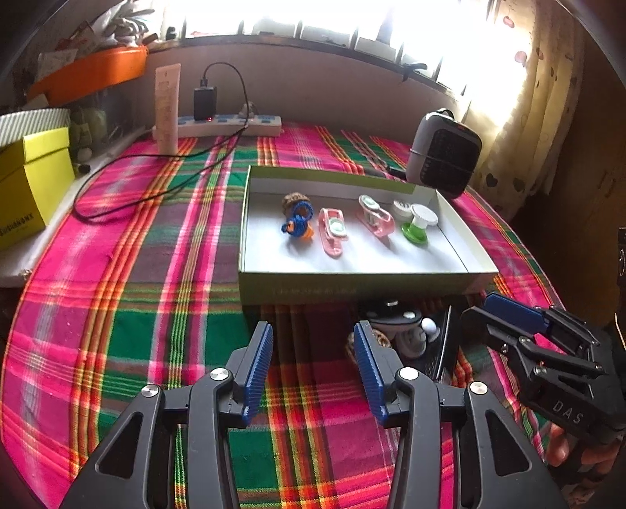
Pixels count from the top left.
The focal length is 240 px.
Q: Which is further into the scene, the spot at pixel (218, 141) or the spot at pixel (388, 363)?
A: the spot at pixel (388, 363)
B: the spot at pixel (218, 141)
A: B
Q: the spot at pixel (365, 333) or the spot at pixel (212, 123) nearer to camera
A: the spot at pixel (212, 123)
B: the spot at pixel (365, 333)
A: B
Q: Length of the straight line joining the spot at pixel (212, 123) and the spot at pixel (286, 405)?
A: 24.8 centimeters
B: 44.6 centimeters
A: B
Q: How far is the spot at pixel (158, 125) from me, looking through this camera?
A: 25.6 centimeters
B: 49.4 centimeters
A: A
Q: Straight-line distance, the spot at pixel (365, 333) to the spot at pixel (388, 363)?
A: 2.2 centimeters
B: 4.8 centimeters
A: A
